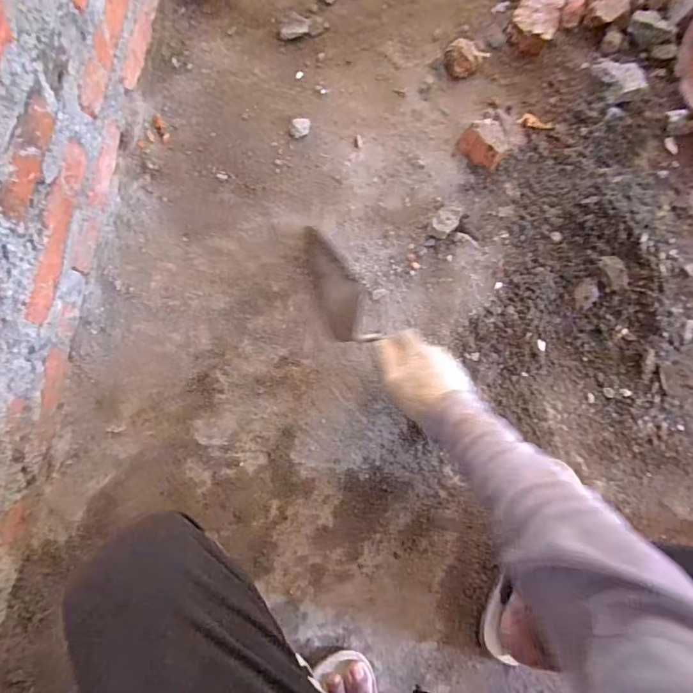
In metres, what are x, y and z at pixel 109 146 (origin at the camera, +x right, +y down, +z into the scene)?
(-0.280, -0.237, 0.554)

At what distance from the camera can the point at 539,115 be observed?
703mm

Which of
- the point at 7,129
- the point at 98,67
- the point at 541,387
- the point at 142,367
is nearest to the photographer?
the point at 7,129

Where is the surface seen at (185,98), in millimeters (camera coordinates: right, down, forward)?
(-219, -338, 638)

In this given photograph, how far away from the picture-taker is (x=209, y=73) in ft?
2.124

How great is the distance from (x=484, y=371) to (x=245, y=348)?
324 millimetres

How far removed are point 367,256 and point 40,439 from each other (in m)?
0.450

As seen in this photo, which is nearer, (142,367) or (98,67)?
(98,67)

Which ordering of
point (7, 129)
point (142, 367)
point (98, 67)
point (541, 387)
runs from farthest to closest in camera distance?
point (541, 387) > point (142, 367) > point (98, 67) > point (7, 129)

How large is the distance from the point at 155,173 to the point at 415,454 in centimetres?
50.6

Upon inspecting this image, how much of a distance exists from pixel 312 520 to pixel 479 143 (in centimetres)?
55.2

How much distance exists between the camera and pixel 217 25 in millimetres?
657

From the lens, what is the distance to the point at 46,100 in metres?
0.415

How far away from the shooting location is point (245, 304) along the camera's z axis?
61.5 cm

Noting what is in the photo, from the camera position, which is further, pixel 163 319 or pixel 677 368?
pixel 677 368

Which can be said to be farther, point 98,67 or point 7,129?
point 98,67

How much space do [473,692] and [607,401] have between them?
41.5 centimetres

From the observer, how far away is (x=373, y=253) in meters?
0.652

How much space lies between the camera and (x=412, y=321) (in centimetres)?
63.8

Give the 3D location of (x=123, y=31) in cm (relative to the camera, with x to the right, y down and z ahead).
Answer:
(-25.2, -35.7, 53.0)

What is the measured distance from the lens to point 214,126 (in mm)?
641

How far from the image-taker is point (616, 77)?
0.690m

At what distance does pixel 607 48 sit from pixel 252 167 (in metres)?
0.590
